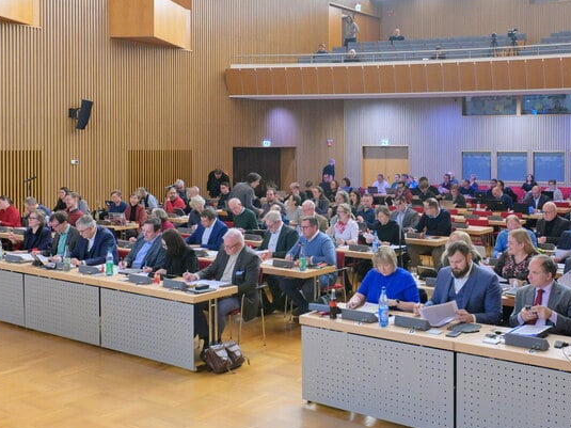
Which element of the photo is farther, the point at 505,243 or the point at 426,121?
the point at 426,121

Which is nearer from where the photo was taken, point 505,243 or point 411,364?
point 411,364

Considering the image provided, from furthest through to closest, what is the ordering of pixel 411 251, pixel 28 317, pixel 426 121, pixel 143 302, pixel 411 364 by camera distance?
pixel 426 121 → pixel 411 251 → pixel 28 317 → pixel 143 302 → pixel 411 364

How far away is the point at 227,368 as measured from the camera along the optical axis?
6652 millimetres

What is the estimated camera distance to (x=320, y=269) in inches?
306

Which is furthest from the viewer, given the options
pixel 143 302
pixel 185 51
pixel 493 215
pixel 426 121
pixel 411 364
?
pixel 426 121

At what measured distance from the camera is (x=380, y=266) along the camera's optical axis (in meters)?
5.90

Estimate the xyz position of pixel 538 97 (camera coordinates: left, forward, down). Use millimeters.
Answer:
(-7465, 20091, -3430)

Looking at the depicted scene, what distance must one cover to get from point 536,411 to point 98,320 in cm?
466

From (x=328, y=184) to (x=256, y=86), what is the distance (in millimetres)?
3288

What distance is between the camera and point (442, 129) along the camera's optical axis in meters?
21.9

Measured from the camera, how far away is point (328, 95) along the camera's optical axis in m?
18.9

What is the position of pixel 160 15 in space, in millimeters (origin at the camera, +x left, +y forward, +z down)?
(2782, 15784, -4450)

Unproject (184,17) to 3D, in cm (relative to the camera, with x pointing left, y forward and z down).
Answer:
(240, 1673, -468)

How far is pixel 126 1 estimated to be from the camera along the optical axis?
51.6ft

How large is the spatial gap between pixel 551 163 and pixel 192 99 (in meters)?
10.5

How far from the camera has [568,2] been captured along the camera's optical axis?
67.5 feet

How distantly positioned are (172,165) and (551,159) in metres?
10.9

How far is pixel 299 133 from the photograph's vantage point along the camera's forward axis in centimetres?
2183

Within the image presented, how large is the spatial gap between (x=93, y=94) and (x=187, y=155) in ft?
10.0

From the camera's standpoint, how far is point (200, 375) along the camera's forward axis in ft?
21.7

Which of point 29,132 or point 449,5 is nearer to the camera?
point 29,132

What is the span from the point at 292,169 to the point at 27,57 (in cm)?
933
